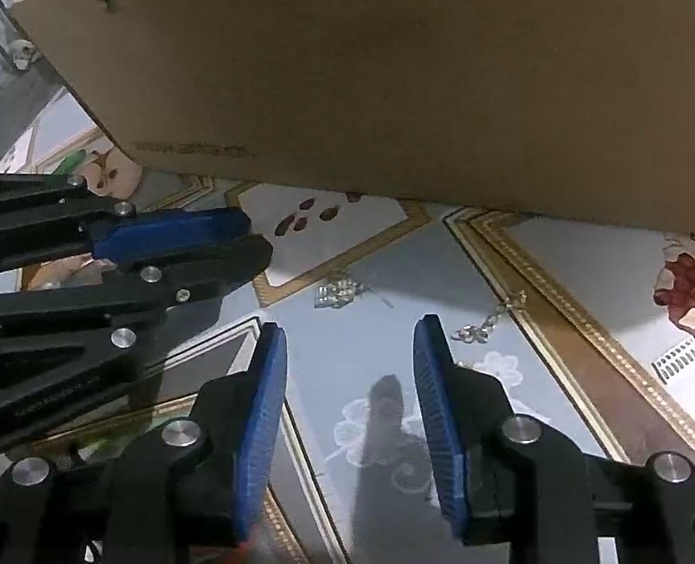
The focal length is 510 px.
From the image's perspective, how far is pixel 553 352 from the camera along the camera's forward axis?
5.49 inches

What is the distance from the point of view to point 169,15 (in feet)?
0.443

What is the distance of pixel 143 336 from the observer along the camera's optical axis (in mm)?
138

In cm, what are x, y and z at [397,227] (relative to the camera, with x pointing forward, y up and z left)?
(18.1, 1.9, -1.8)

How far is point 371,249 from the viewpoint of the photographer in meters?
0.180

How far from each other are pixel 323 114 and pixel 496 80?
0.060 metres

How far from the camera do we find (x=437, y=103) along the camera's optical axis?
132 mm

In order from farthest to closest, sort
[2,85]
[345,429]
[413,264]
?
[2,85]
[413,264]
[345,429]

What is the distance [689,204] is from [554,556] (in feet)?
0.379

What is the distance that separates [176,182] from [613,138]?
19.7 cm

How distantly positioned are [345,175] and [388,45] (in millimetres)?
70

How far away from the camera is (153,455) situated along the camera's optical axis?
7.7cm

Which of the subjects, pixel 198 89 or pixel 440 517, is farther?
pixel 198 89

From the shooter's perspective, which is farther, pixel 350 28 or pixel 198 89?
pixel 198 89

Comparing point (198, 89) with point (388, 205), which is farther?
point (388, 205)

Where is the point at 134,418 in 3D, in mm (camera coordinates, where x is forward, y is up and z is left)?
(175, -53, 78)

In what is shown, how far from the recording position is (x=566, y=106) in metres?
0.114

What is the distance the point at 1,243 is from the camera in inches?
5.87

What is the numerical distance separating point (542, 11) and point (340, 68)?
60 mm

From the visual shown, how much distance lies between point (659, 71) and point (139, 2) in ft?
0.488

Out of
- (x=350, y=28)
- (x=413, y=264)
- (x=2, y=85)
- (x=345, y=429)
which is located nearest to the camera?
(x=350, y=28)

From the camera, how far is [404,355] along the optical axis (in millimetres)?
156

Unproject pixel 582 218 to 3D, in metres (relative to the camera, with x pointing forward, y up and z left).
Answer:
(0.153, 0.019, -0.076)
